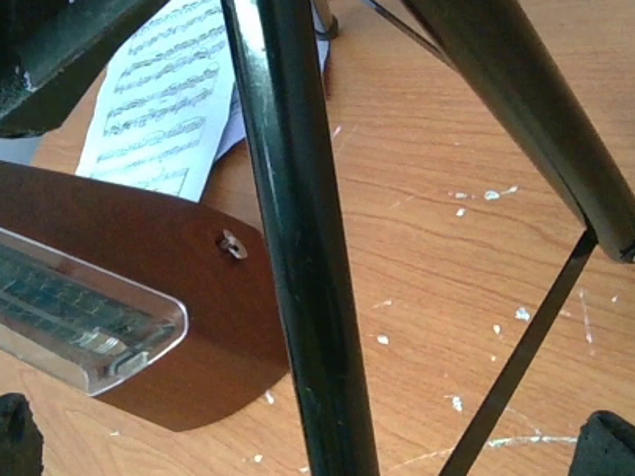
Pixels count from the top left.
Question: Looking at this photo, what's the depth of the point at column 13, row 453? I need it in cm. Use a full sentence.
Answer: The distance between the lens and the point at column 13, row 453 is 8.9 cm.

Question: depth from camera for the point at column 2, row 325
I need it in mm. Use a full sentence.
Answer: Relative to the camera, the point at column 2, row 325 sits at a depth of 269 mm.

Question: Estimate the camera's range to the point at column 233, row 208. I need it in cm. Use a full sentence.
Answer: Along the camera's viewing axis, the point at column 233, row 208 is 40.2 cm out.

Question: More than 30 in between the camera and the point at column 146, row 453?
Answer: no

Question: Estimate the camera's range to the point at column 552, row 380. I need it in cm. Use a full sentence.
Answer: The distance between the lens and the point at column 552, row 380 is 24.2 cm.

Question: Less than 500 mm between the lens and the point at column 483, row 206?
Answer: yes

